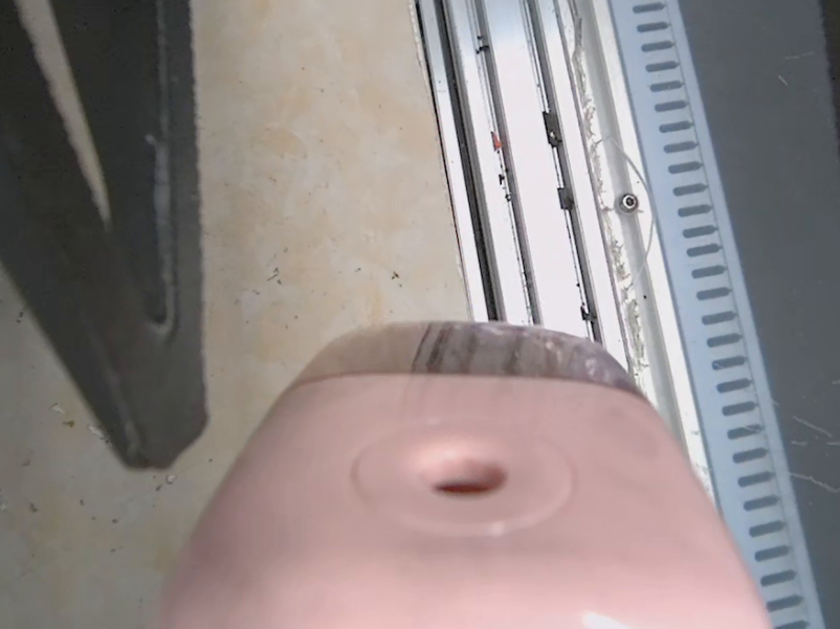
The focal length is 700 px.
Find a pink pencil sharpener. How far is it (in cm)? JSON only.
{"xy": [449, 608], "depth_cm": 5.1}
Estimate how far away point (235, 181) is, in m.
0.36
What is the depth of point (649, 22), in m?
0.40
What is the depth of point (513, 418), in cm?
6.8
